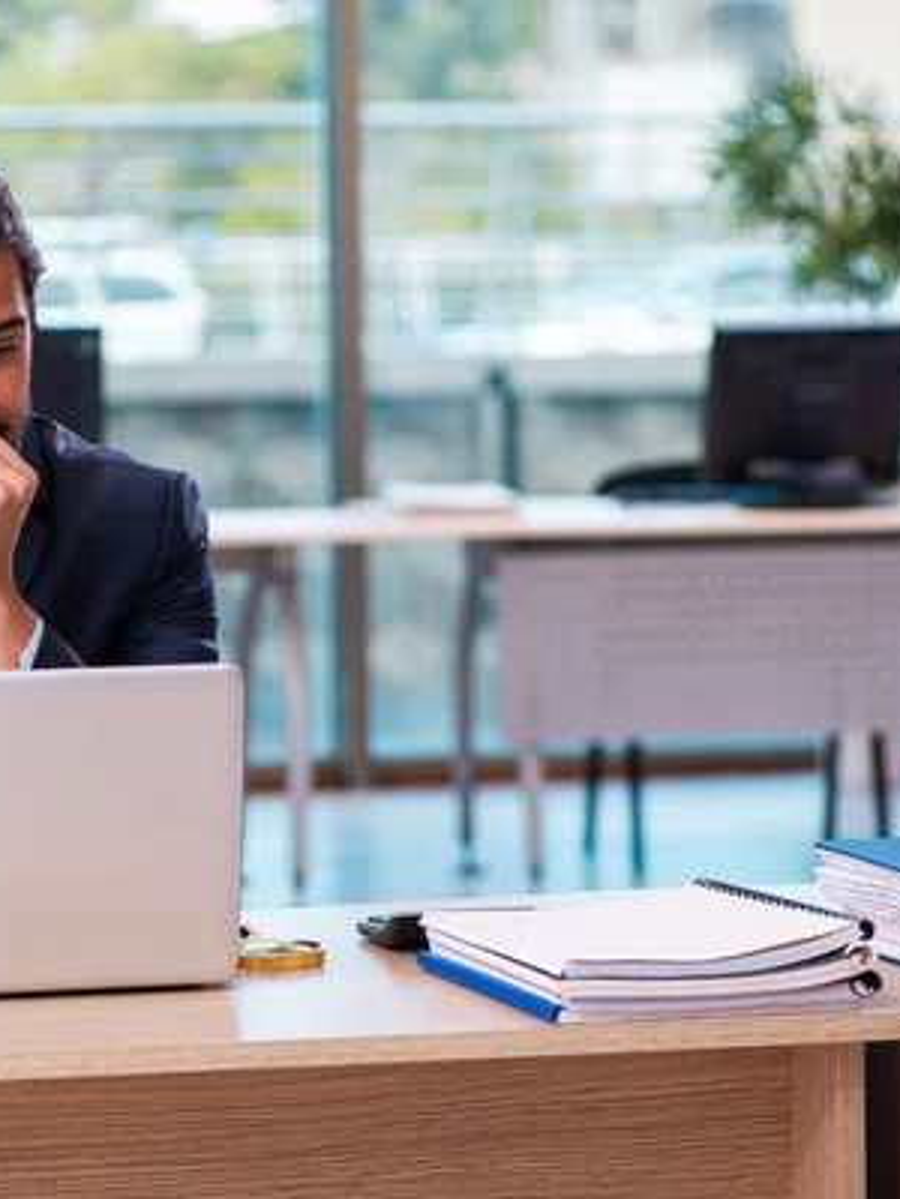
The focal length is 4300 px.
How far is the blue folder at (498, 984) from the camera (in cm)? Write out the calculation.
Edge pixels: (416, 955), (561, 1015)
Actual size ≈ 11.0 cm
Size in pixels = √((561 - 416)² + (1015 - 955)²) = 157 px
Depth = focal length · actual size / size in pixels = 4300 · 11.0 / 157 = 301.3 cm
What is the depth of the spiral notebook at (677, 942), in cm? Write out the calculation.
Edge pixels: (416, 962), (872, 936)
Actual size ≈ 31.3 cm
Size in pixels = √((872 - 416)² + (962 - 936)²) = 457 px
Depth = focal length · actual size / size in pixels = 4300 · 31.3 / 457 = 294.5 cm
